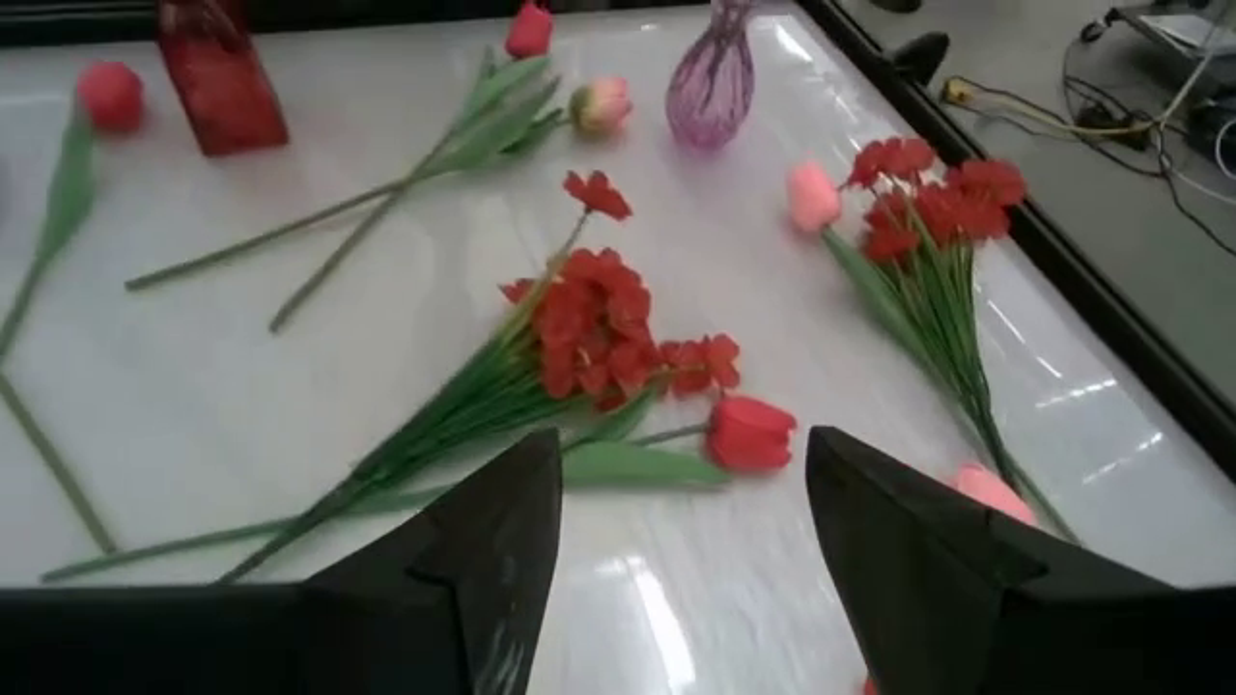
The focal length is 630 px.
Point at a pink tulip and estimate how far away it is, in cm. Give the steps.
Location: (814, 192)
Opposite edges: (795, 166), (824, 225)
Apparent size = sqrt((824 - 795)^2 + (225 - 166)^2) = 66 px
Real size ≈ 4.5 cm
Distance = focal length * real size / apparent size = 630 * 4.5 / 66 = 43.0 cm
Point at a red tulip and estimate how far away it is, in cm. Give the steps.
Location: (754, 425)
Opposite edges: (708, 427), (788, 442)
Apparent size = sqrt((788 - 708)^2 + (442 - 427)^2) = 81 px
Real size ≈ 4.1 cm
Distance = focal length * real size / apparent size = 630 * 4.1 / 81 = 31.9 cm
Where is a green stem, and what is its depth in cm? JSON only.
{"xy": [58, 466], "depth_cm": 28.1}
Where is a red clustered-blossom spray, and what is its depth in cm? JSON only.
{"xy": [958, 205], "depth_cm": 41.4}
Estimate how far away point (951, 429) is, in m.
0.360
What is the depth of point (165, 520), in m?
0.275
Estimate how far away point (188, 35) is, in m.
0.347
